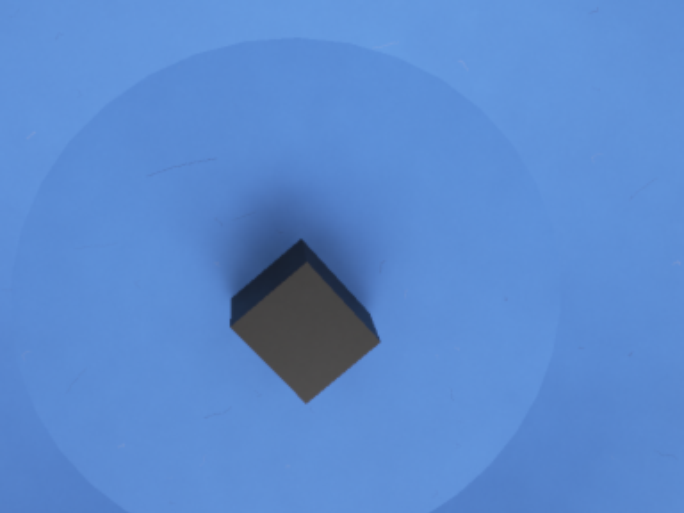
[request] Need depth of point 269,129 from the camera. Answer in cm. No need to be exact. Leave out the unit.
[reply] 18
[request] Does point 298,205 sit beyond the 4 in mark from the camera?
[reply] yep
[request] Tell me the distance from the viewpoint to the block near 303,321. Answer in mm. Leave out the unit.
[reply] 180
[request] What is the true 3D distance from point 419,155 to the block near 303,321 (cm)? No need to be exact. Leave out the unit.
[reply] 4
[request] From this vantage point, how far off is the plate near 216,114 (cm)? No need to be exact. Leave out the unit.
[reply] 18
